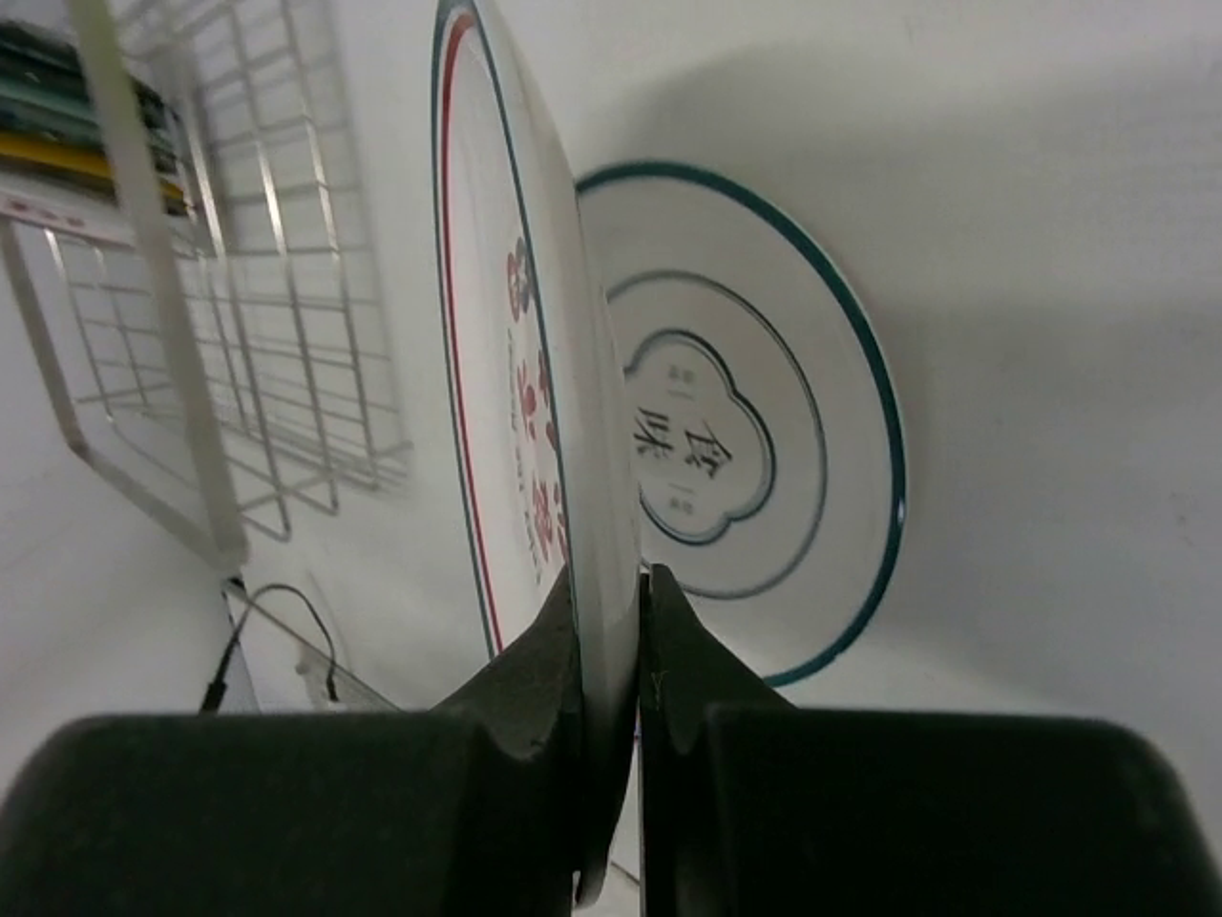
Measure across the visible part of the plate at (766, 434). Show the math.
True size ≈ 16.4 cm
Edge pixels: (714, 174), (807, 676)
Size in pixels = √((807 - 714)² + (676 - 174)²) = 511 px
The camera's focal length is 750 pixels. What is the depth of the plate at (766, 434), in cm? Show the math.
Depth = focal length × true size / size in pixels = 750 × 16.4 / 511 = 24.1 cm
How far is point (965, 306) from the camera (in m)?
0.183
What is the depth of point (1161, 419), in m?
0.161
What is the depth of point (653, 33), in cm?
22.5
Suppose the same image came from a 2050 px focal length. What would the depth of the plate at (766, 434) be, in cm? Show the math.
Depth = focal length × true size / size in pixels = 2050 × 16.4 / 511 = 65.8 cm
